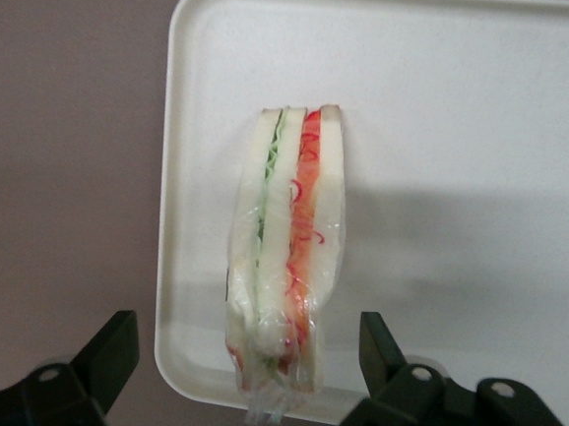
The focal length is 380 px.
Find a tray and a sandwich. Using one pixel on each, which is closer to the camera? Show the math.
Tray: at (455, 101), depth ≈ 21.4 cm
Sandwich: at (286, 249), depth ≈ 16.8 cm
Depths: 16.8 < 21.4
Closer: sandwich
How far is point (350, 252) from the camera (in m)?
0.236
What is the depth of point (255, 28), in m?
0.219
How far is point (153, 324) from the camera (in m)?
0.265
